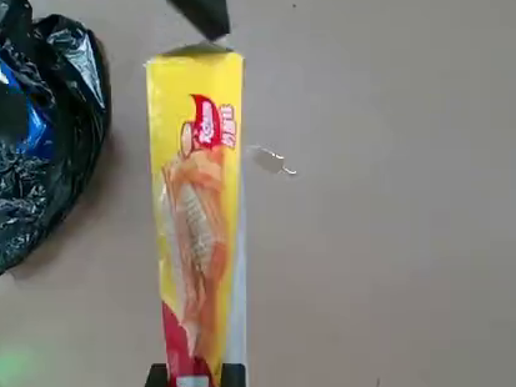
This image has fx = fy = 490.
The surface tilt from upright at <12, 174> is 83 degrees.
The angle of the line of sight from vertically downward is 21 degrees.
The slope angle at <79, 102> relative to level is 57 degrees.
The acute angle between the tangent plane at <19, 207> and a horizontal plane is 44 degrees.
